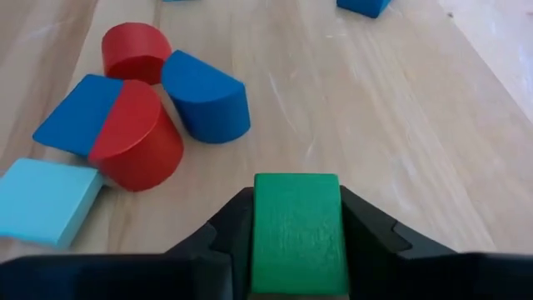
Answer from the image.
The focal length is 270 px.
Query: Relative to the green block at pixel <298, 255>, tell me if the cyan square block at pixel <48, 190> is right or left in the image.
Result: left
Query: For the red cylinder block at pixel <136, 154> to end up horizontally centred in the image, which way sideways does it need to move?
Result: right
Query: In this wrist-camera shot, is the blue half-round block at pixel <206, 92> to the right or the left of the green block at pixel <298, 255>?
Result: left
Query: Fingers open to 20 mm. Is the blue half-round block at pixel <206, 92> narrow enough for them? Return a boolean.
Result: false
